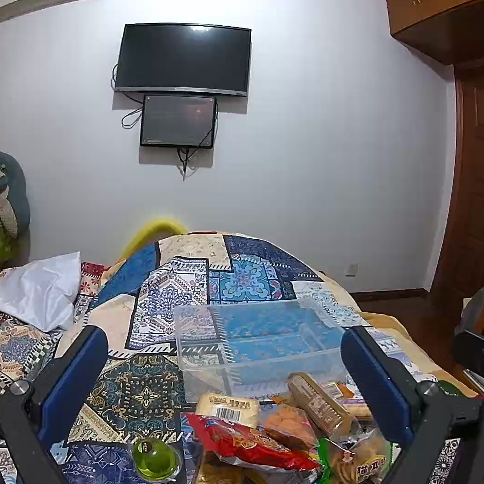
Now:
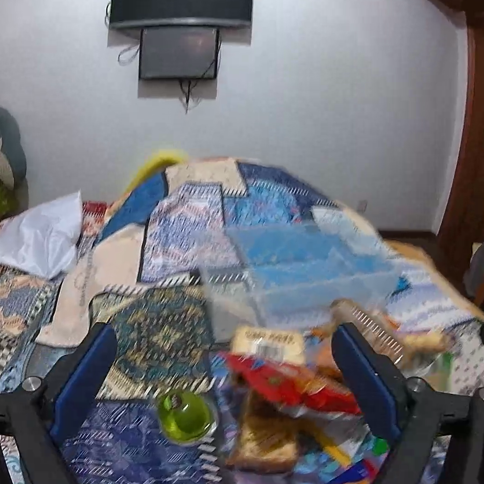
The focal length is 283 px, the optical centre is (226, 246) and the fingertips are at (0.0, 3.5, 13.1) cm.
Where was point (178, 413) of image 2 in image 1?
[148, 457]
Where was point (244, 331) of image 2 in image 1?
[208, 396]
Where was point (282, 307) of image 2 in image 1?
[248, 377]
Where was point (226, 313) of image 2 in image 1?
[198, 380]
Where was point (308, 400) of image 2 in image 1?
[241, 453]
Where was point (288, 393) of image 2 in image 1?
[225, 447]
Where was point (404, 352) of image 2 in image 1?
[343, 421]
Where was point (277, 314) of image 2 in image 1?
[243, 383]
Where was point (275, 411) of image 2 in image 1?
[220, 461]
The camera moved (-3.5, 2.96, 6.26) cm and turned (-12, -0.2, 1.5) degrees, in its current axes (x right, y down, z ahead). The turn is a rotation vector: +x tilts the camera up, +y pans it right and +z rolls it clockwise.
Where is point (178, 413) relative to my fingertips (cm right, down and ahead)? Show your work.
Match in image 1: (148, 457)
Lens distortion: too large to triangulate
Depth ≈ 20.8 cm
Right of the camera ≈ -4.1 cm
Down from the camera ≈ 14.3 cm
From the fingertips = (right, down, depth) − fingertips = (-4.1, 14.3, 20.8) − (0.0, 3.5, 13.1) = (-4.1, 10.8, 7.7) cm
Would closing now pinch that exact spot? no
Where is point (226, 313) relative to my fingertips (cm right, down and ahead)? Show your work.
Match in image 1: (198, 380)
Lens distortion: too large to triangulate
Depth ≈ 33.5 cm
Right of the camera ≈ 0.0 cm
Down from the camera ≈ 8.1 cm
From the fingertips = (right, down, depth) − fingertips = (0.0, 8.1, 33.5) − (0.0, 3.5, 13.1) = (0.0, 4.6, 20.4) cm
Would closing now pinch that exact spot? no
